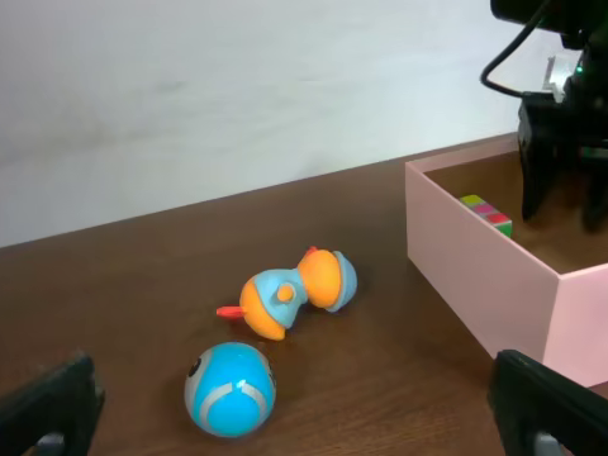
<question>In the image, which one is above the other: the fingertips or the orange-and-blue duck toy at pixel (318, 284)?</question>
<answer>the orange-and-blue duck toy at pixel (318, 284)</answer>
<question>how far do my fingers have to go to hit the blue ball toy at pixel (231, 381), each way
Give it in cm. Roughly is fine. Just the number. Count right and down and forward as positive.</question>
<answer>-4, 12, 11</answer>
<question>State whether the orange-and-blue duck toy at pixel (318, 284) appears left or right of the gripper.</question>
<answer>right</answer>
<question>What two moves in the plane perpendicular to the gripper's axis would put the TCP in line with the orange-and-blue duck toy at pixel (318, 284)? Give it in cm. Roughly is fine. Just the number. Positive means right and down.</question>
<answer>2, 12</answer>
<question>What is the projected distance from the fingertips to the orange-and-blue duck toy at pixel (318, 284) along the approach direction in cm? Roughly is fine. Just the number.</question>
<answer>22</answer>
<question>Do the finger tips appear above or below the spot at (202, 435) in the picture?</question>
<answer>above</answer>
